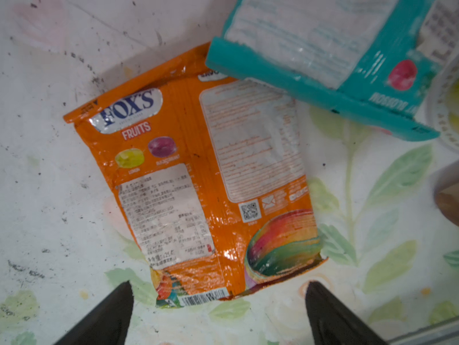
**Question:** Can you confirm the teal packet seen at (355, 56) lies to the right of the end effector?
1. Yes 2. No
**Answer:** 1

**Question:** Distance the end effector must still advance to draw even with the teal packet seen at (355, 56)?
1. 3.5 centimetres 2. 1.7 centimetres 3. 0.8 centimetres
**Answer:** 1

